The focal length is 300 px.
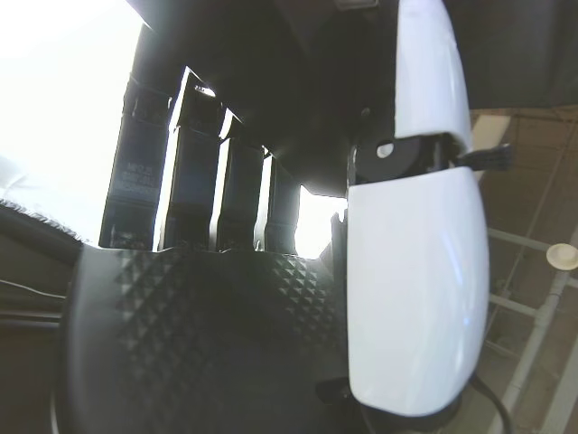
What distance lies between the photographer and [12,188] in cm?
33.3

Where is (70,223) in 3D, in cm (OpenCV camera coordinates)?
(-29.6, -2.0, 38.5)

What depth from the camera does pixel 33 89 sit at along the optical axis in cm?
30.1

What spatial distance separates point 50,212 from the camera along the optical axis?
0.367m

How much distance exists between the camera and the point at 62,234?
384 mm

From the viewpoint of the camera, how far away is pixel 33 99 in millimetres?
306

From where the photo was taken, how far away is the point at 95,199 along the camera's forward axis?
0.389 m

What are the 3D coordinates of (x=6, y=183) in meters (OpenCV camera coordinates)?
(-0.331, -0.062, 0.329)

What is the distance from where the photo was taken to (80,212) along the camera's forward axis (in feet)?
1.271

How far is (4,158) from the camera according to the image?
31.7cm

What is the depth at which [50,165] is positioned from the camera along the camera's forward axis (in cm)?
34.6
